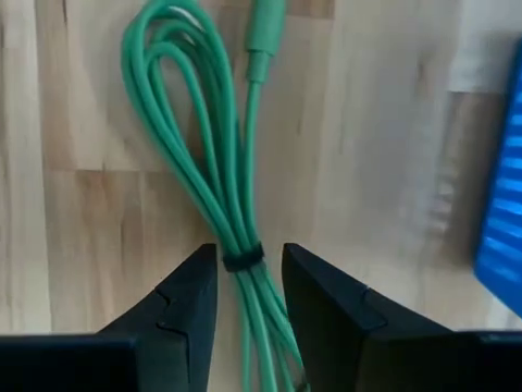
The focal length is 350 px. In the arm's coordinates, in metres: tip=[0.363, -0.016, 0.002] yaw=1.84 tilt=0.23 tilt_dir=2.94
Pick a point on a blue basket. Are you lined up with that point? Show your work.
Blue basket: pixel (520, 252)
Where the gripper would land: (252, 251)
Gap right in the picture ≈ 0.084 m
Gap up in the picture ≈ 0.001 m
Picture right, in the arm's axes = (cos(yaw), sin(yaw)) = (cos(1.84), sin(1.84)) = (-0.266, 0.964)
Picture up, in the arm's axes = (-sin(yaw), cos(yaw)) = (-0.964, -0.266)
Move = gap right × picture right + gap up × picture up = 0.084 × (-0.266, 0.964) + 0.001 × (-0.964, -0.266) = (-0.023, 0.081) m
Goal = tip + move = (0.363, -0.016) + (-0.023, 0.081) = (0.340, 0.065) m
Length of the move = √((-0.023)² + 0.081²) = 0.084 m
Lined up (within 0.02 m)? 0.084 ≥ 0.02, so no
